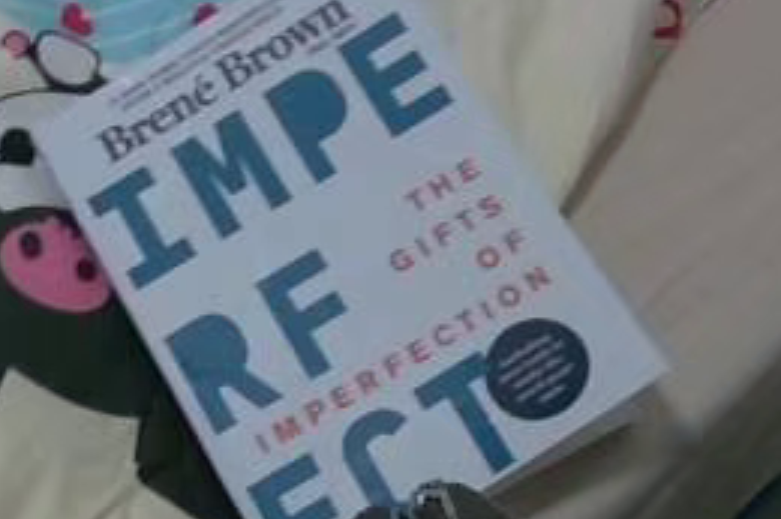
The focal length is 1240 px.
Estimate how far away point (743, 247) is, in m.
0.48
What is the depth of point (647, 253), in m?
0.48
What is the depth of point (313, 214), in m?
0.43
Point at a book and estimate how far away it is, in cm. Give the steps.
Position in the image: (373, 319)
Opposite edges: (166, 377), (516, 155)
Size in pixels = √((516 - 166)² + (377 - 155)²) = 414 px
True size ≈ 14.0 cm
Distance from the camera = focal length × true size / size in pixels = 1240 × 14.0 / 414 = 41.9 cm
